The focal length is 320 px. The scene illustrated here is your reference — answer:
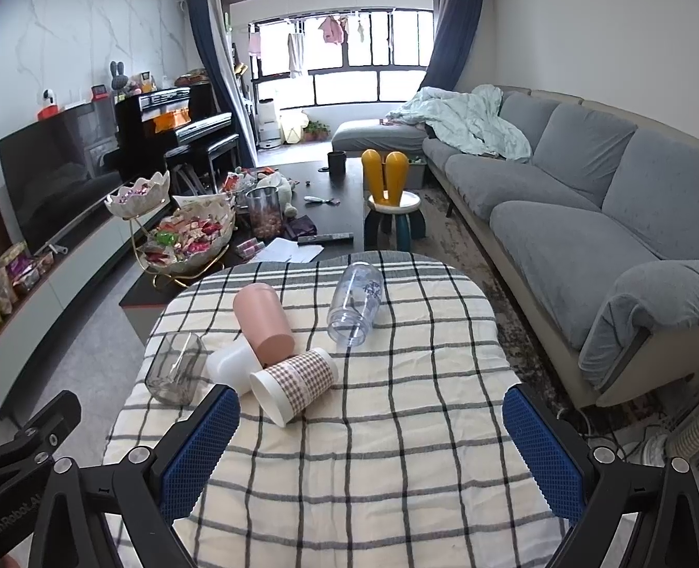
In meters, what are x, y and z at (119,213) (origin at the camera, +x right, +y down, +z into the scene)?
(-0.563, -0.177, 0.618)

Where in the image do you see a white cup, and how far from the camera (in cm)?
[232,363], 36.1 cm

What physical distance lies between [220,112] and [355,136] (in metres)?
1.73

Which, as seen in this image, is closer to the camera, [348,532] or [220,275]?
[348,532]

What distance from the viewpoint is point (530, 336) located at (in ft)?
3.45

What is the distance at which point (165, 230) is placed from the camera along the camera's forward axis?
0.78m

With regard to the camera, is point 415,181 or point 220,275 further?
point 415,181

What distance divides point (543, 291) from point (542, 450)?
848 mm

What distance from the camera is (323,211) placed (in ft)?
3.52

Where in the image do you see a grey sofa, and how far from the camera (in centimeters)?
[624, 230], 88.2 centimeters

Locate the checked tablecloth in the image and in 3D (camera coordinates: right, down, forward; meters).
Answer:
[391, 484], at (0.041, 0.207, 0.282)

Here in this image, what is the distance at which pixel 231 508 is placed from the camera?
261 mm

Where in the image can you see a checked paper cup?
[294,384]

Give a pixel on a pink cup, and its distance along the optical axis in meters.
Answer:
[263, 322], 0.417 meters

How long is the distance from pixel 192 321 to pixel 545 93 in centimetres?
259.5

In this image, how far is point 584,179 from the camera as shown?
47.28 inches

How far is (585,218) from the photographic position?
37.49 inches

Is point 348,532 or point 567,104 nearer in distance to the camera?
point 348,532

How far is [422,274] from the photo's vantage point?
1.880 feet

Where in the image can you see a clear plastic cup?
[356,301]

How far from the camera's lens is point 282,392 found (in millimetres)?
323

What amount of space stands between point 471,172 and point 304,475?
1.46m

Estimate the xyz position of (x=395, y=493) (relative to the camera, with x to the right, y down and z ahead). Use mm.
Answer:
(44, 213, 272)
